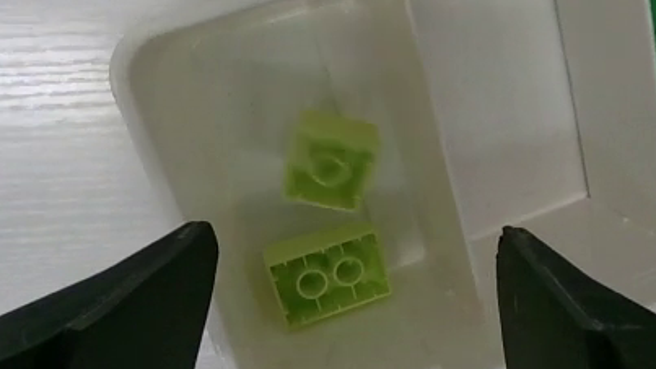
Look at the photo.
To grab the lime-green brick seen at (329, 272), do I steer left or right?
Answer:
left
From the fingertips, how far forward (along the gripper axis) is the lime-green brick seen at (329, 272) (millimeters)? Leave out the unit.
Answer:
54
